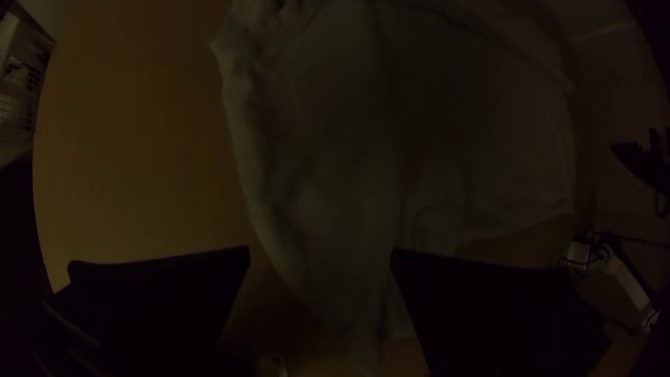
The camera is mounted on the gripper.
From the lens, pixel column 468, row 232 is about 22 cm away.
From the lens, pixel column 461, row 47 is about 22 cm away.
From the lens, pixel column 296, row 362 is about 19 cm away.
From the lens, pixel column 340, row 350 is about 20 cm away.
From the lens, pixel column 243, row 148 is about 18 cm away.
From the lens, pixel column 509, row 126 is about 24 cm away.
